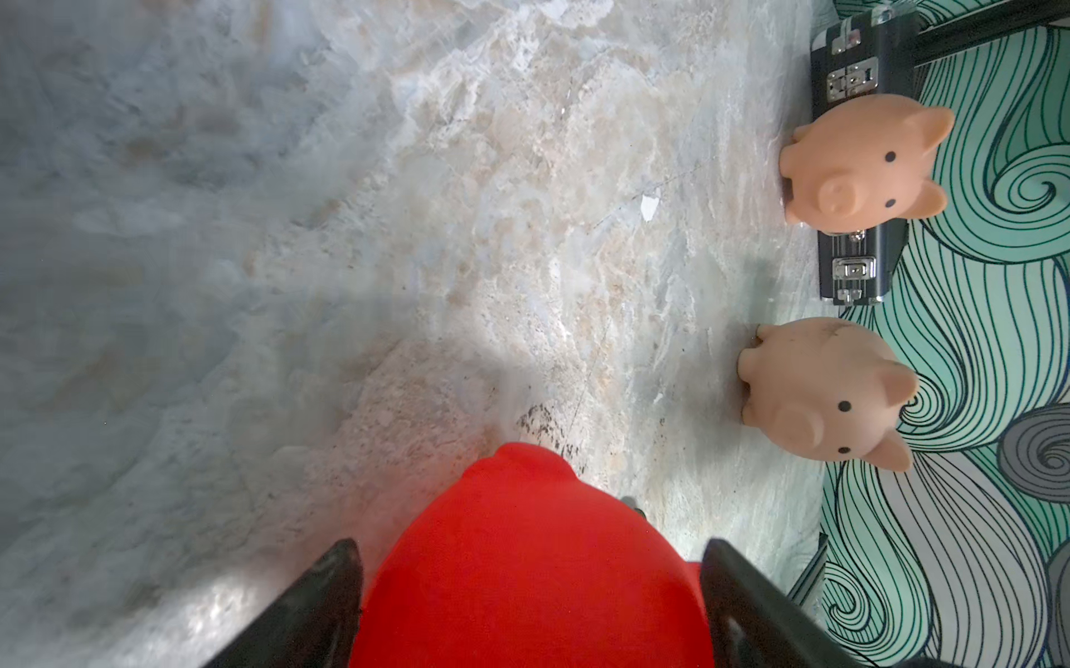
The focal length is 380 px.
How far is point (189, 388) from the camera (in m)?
0.095
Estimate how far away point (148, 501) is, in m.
0.091
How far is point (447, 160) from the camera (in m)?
0.137
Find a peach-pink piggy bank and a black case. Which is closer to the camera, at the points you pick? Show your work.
Peach-pink piggy bank: pixel (822, 372), depth ≈ 27.9 cm
Black case: pixel (864, 52), depth ≈ 37.5 cm
Compare the depths: 27.9 < 37.5
Answer: peach-pink piggy bank
